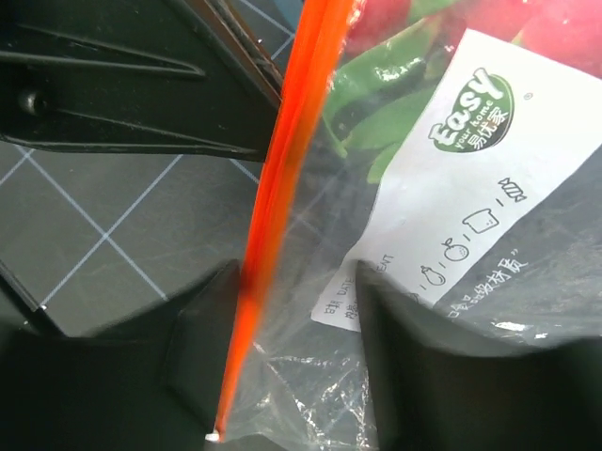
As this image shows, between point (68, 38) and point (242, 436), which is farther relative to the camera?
point (242, 436)

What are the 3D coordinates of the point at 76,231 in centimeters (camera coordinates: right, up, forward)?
(-17.6, -0.5, 28.5)

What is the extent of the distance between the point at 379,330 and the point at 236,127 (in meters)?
0.068

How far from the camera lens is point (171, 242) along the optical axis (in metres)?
0.275

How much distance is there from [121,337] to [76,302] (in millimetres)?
251

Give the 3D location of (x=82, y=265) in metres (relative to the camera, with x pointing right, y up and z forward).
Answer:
(-0.168, -0.031, 0.280)

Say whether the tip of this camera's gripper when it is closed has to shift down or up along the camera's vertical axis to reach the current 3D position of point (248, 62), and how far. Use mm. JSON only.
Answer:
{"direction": "up", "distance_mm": 62}

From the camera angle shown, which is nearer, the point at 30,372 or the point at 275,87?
the point at 30,372

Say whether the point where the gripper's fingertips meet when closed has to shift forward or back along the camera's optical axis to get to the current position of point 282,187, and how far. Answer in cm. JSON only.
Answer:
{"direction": "back", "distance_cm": 4.2}

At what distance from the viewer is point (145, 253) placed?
0.275 metres

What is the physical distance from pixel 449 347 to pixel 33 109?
0.383ft

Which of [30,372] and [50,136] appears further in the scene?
[50,136]

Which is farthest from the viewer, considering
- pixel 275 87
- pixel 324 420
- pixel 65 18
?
pixel 324 420

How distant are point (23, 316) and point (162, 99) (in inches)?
10.55

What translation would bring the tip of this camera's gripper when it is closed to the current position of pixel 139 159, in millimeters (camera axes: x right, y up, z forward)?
(-126, 70, 141)

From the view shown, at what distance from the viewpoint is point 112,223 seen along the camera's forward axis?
0.283m

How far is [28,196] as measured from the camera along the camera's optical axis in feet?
0.971

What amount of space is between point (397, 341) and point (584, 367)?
4.7 cm

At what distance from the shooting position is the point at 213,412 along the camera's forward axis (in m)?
0.099

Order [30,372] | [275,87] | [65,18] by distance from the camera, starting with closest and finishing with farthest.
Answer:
[30,372], [65,18], [275,87]

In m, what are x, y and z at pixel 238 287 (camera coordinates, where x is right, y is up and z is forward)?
(-0.023, -0.023, 0.132)

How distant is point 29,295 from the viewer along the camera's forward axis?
28.0cm

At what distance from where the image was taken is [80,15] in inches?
3.38

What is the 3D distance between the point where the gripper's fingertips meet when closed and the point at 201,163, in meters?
0.167

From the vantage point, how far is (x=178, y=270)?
10.63 inches

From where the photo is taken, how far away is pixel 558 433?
0.113 feet

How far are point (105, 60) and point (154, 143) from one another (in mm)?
24
